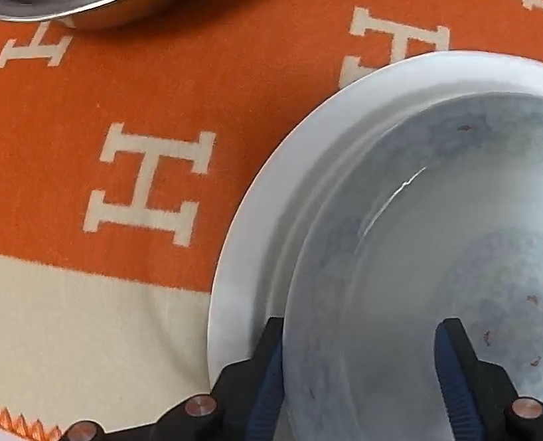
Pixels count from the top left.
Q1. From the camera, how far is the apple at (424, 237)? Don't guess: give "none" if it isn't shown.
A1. none

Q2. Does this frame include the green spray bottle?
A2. No.

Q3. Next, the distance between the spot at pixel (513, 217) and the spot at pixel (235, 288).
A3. About 10.4 cm.

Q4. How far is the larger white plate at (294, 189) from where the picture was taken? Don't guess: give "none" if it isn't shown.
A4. About 13.0 cm.

